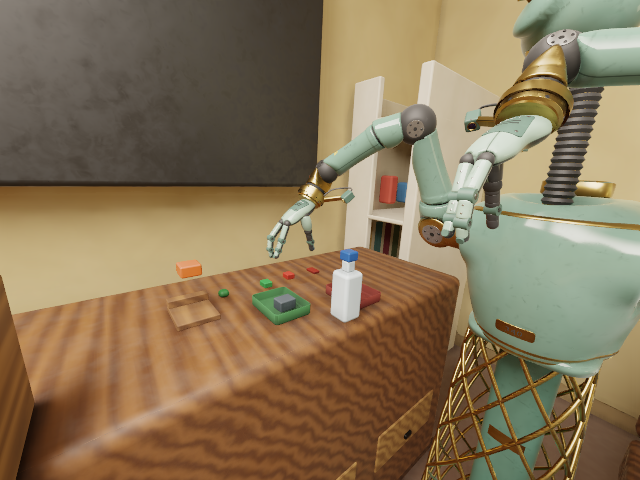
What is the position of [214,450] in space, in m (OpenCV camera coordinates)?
(-0.192, 0.384, 0.491)

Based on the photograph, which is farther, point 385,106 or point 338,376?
point 385,106

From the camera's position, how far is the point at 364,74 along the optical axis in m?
1.547

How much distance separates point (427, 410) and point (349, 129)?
56.97 inches

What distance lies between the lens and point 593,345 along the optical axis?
437 millimetres

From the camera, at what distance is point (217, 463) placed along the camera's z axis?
502 millimetres

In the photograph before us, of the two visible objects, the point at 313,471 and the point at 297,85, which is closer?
the point at 313,471

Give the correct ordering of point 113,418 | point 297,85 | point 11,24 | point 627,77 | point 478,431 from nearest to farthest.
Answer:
1. point 627,77
2. point 113,418
3. point 478,431
4. point 11,24
5. point 297,85

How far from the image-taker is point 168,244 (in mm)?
1097

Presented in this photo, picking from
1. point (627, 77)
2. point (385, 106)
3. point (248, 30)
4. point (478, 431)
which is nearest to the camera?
point (627, 77)

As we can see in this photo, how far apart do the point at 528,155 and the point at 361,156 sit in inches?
60.71

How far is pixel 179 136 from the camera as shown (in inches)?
35.47

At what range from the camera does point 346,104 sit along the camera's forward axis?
151.3 centimetres

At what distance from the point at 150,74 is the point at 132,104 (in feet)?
0.355

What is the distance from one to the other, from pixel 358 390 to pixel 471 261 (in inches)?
18.93

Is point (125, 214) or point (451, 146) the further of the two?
point (451, 146)

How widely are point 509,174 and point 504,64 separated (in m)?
0.649

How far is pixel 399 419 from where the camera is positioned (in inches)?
37.89

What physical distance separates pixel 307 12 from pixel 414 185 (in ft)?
2.770

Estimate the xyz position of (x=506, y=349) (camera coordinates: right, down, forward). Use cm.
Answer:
(35.7, 20.9, 51.5)

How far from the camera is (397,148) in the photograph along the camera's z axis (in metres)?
1.720

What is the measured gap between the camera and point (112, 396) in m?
0.443

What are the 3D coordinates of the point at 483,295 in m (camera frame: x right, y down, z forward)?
(0.308, 0.104, 0.507)
